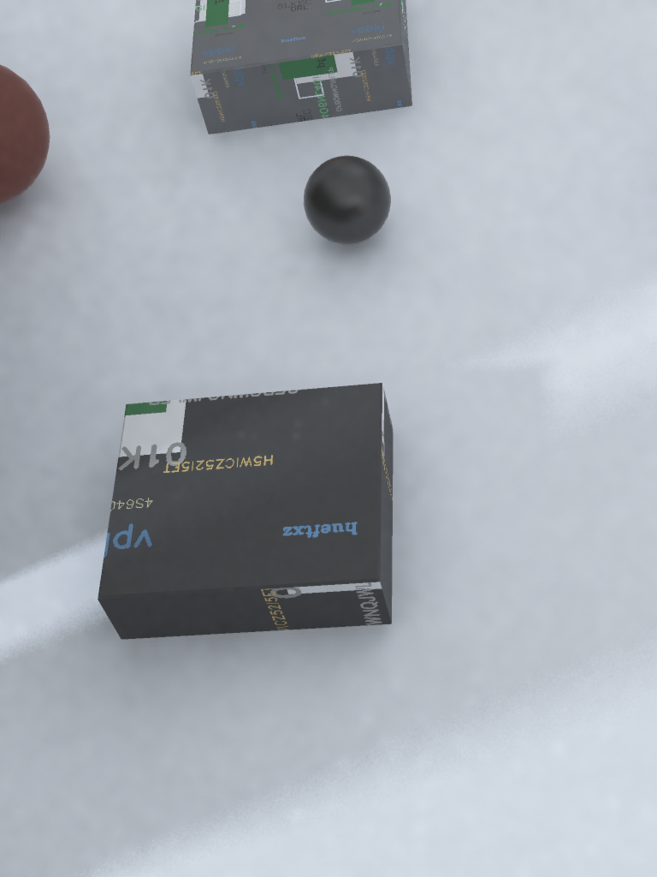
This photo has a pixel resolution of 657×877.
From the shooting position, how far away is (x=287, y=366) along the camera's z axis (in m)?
0.504

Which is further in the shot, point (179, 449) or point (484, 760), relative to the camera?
point (179, 449)

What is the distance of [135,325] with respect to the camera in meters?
0.528

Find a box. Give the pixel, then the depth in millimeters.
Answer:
[251, 514], 436 millimeters

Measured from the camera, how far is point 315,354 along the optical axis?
50.5 centimetres

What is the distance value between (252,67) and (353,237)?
0.089 m

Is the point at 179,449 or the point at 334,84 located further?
the point at 334,84

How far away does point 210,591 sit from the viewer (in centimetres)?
42.3

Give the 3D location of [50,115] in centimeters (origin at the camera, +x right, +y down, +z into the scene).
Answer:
(-11.7, -13.6, 60.9)

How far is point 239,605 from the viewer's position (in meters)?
0.429

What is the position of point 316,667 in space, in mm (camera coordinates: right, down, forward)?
(-3, 68, 432)

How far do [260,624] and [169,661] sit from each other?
3.0 cm

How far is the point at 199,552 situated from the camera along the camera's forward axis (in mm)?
431

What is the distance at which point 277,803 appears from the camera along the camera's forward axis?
1.339 ft

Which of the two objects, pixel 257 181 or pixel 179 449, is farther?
pixel 257 181

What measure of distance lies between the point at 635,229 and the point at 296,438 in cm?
15.3

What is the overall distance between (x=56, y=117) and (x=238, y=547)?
258 millimetres

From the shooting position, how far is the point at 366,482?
0.436 m
